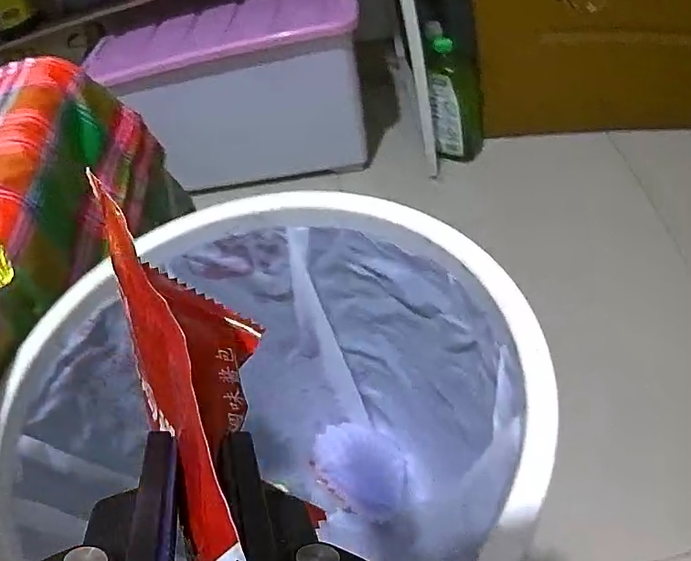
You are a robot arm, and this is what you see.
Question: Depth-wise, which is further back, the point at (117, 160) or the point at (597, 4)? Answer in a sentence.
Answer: Of the point at (117, 160) and the point at (597, 4), the more remote from the camera is the point at (597, 4).

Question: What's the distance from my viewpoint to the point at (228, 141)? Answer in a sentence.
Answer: Along the camera's viewing axis, the point at (228, 141) is 102.1 cm out.

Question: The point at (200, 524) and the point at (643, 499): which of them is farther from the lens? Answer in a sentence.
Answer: Comparing the point at (200, 524) with the point at (643, 499), the object at greater depth is the point at (643, 499).

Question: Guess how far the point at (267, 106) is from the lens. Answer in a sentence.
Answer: The camera sees the point at (267, 106) at a depth of 97.1 cm.

